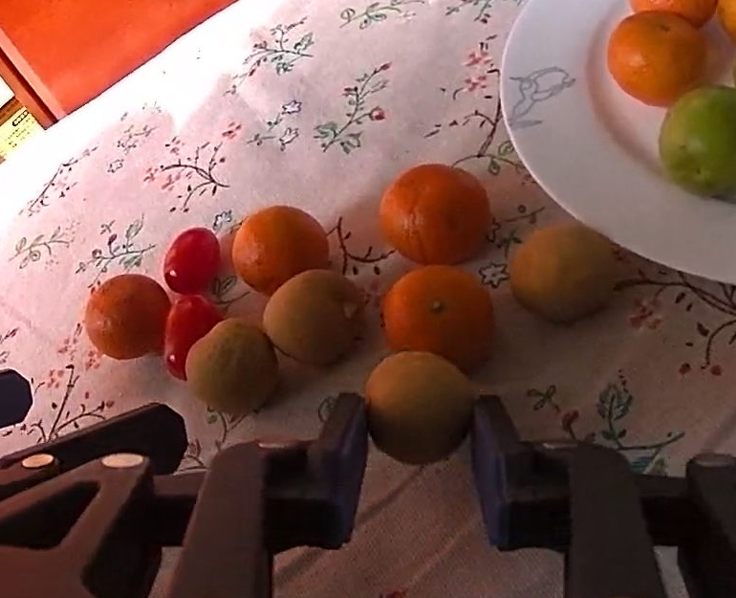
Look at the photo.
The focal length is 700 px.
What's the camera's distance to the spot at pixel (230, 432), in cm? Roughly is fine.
22

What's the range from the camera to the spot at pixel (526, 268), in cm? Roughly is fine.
19

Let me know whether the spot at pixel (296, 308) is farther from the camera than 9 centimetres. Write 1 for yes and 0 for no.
1

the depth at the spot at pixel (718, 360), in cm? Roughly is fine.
17

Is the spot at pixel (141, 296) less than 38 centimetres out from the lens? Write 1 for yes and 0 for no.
1

